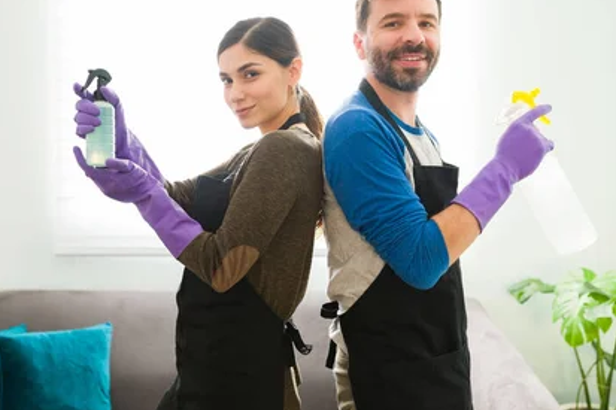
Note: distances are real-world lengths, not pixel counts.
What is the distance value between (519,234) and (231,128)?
107 cm

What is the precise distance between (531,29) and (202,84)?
115 cm

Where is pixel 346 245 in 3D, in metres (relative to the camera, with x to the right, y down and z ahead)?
(0.06, 0.06, 1.28)

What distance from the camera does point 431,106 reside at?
9.29 feet

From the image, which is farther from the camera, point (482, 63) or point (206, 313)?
point (482, 63)

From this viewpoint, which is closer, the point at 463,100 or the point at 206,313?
the point at 206,313

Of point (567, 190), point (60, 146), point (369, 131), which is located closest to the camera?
point (369, 131)

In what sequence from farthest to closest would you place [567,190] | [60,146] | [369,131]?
[60,146]
[567,190]
[369,131]

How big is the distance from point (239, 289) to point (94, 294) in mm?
1524

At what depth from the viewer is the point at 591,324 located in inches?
98.2

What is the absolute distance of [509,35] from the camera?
2851mm

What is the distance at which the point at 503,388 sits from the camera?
88.5 inches

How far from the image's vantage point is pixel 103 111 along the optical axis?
1.32m

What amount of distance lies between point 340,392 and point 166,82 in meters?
1.68

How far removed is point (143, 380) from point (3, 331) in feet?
1.50

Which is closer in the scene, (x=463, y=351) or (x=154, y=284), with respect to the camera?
(x=463, y=351)

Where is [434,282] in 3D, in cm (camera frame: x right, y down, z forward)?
(19, 12, 123)

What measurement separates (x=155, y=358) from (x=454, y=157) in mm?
1217

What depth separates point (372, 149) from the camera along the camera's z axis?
1220mm

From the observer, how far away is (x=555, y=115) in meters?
2.88

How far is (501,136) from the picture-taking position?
1.34 m

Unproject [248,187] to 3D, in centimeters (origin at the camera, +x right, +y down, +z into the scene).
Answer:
(-9, -3, 125)

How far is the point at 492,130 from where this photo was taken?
288 centimetres
